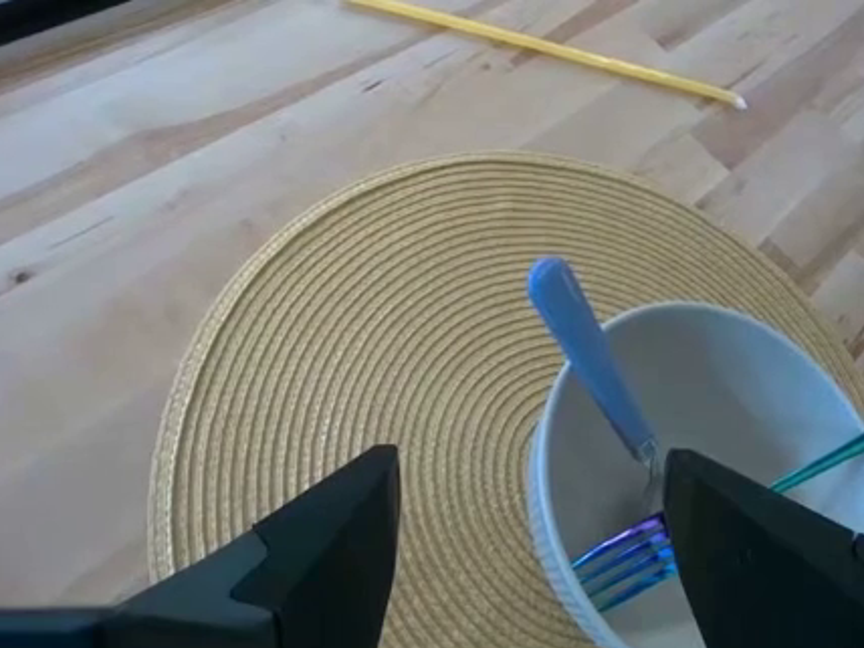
Q: I need the approach-axis distance from the fingertips to the white bowl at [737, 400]. Tell me briefly.
A: About 205 millimeters.
Q: Left of the end effector or right of it, where's the white bowl? Answer in a sentence.
A: For the white bowl, it's right.
